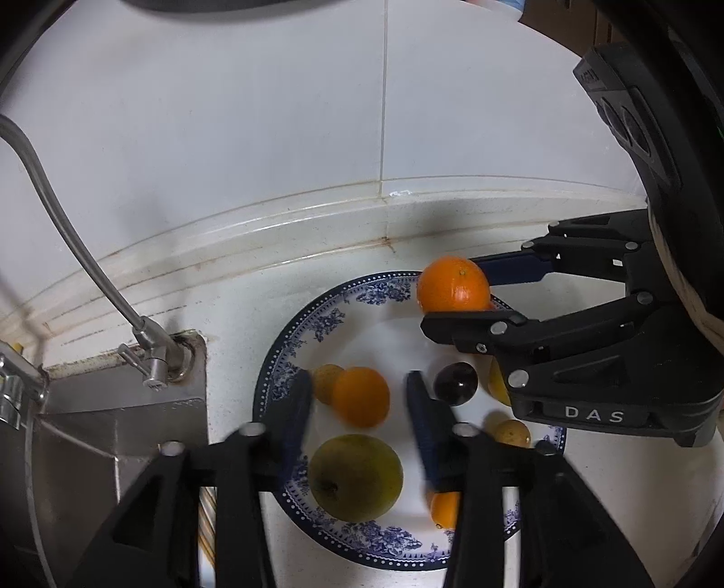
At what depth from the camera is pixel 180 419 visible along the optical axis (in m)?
0.18

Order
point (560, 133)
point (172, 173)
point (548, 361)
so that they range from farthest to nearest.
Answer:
1. point (560, 133)
2. point (172, 173)
3. point (548, 361)

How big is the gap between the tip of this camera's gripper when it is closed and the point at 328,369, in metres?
0.04

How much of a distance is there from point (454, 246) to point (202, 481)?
0.28 m

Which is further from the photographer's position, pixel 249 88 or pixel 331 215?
pixel 331 215

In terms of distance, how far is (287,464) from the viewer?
0.251 feet

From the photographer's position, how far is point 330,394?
0.527ft

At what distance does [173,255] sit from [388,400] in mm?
225

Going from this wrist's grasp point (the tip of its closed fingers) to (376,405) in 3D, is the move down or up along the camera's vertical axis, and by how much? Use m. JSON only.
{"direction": "down", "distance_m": 0.019}

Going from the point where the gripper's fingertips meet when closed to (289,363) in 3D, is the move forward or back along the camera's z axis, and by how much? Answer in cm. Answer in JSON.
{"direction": "forward", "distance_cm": 5.4}

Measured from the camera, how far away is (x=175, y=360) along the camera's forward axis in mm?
198

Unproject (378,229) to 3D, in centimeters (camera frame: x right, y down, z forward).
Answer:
(1.9, -7.6, 26.4)

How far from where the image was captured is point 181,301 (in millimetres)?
234

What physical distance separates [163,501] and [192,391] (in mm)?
177

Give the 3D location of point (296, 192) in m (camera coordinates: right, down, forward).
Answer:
(-0.054, -0.099, 0.224)

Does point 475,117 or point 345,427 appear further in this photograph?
point 475,117

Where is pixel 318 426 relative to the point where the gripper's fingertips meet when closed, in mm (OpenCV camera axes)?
(-25, 41, 34)

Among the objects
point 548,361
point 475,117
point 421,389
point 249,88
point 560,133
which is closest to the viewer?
point 548,361

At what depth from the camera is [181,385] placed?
0.648ft

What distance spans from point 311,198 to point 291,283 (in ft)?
0.26

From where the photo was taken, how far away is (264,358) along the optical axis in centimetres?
20.0

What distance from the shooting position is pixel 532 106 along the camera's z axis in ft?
0.62

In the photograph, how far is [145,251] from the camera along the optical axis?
205 millimetres

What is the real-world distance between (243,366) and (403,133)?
9.11 inches

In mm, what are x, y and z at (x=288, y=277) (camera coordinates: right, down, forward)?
(-65, -27, 250)

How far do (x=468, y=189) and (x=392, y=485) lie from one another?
11.03 inches

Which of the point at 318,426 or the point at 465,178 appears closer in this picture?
the point at 318,426
